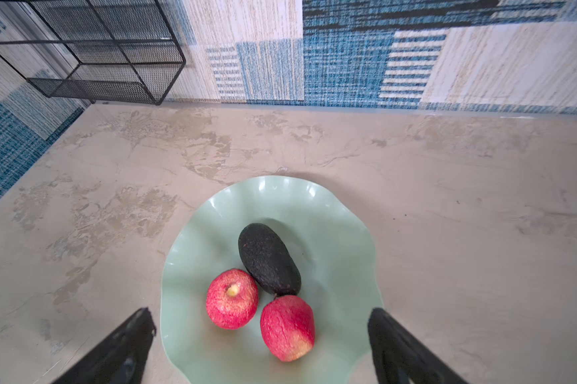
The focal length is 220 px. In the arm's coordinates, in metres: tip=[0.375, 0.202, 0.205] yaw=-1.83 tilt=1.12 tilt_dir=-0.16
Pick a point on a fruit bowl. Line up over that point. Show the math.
Fruit bowl: at (227, 362)
Going straight down, the gripper lands at: (288, 351)
Error right in the picture ≈ -0.060 m
Error up in the picture ≈ -0.007 m
Picture right, in the arm's axes = (cos(yaw), sin(yaw)) = (cos(-1.83), sin(-1.83)) = (-0.256, -0.967)
Picture up, in the arm's axes = (-sin(yaw), cos(yaw)) = (0.967, -0.256)
Move = error right · picture right + error up · picture up = -0.060 · (-0.256, -0.967) + (-0.007) · (0.967, -0.256) = (0.009, 0.060) m
Target = tip + move = (0.375, 0.202) + (0.009, 0.060) = (0.384, 0.262) m
Distance to move = √(0.009² + 0.060²) = 0.061 m
Lined up to begin with (within 0.02 m)? 0.061 ≥ 0.02, so no
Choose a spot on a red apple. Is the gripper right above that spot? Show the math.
Red apple: at (231, 296)
Going straight down, the gripper lands at: (288, 351)
Error right in the picture ≈ -0.053 m
Error up in the picture ≈ 0.045 m
Picture right, in the arm's axes = (cos(yaw), sin(yaw)) = (cos(-1.83), sin(-1.83)) = (-0.256, -0.967)
Picture up, in the arm's axes = (-sin(yaw), cos(yaw)) = (0.967, -0.256)
Move = error right · picture right + error up · picture up = -0.053 · (-0.256, -0.967) + 0.045 · (0.967, -0.256) = (0.057, 0.040) m
Target = tip + move = (0.375, 0.202) + (0.057, 0.040) = (0.432, 0.242) m
Distance to move = √(0.057² + 0.040²) = 0.070 m
Lined up (within 0.02 m)? 0.070 ≥ 0.02, so no
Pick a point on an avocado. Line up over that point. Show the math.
Avocado: at (265, 256)
Going straight down, the gripper lands at: (288, 351)
Error right in the picture ≈ -0.019 m
Error up in the picture ≈ 0.082 m
Picture right, in the arm's axes = (cos(yaw), sin(yaw)) = (cos(-1.83), sin(-1.83)) = (-0.256, -0.967)
Picture up, in the arm's axes = (-sin(yaw), cos(yaw)) = (0.967, -0.256)
Move = error right · picture right + error up · picture up = -0.019 · (-0.256, -0.967) + 0.082 · (0.967, -0.256) = (0.084, -0.003) m
Target = tip + move = (0.375, 0.202) + (0.084, -0.003) = (0.459, 0.199) m
Distance to move = √(0.084² + (-0.003)²) = 0.084 m
Lined up to begin with (within 0.02 m)? 0.084 ≥ 0.02, so no
